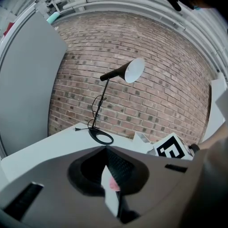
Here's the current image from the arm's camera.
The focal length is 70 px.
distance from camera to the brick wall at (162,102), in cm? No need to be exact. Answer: 57 centimeters
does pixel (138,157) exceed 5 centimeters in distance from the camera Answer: yep
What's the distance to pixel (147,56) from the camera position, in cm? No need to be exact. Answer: 51 centimeters
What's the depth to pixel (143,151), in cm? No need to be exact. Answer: 43 centimeters
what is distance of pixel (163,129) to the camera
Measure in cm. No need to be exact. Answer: 60 centimeters
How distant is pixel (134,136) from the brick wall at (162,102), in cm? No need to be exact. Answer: 41 centimeters
